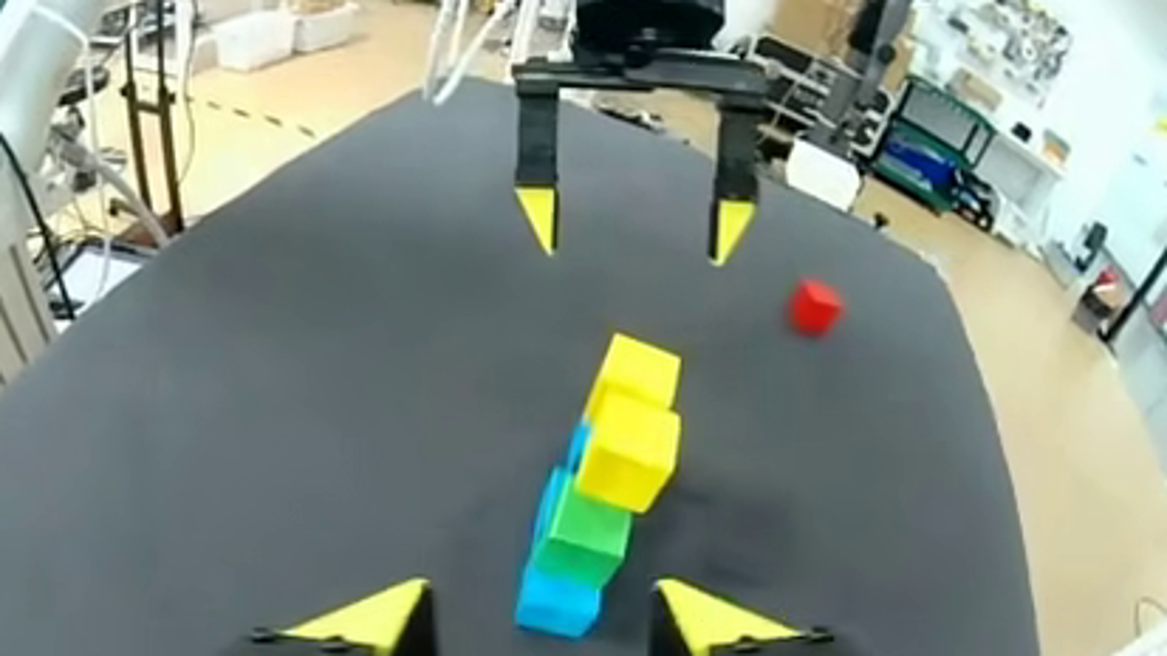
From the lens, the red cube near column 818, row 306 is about 44.5 centimetres away.
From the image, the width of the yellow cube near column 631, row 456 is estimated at 3.2 centimetres.
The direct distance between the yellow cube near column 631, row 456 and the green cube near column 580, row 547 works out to 4.0 centimetres.
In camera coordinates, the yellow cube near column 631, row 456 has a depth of 21.3 centimetres.
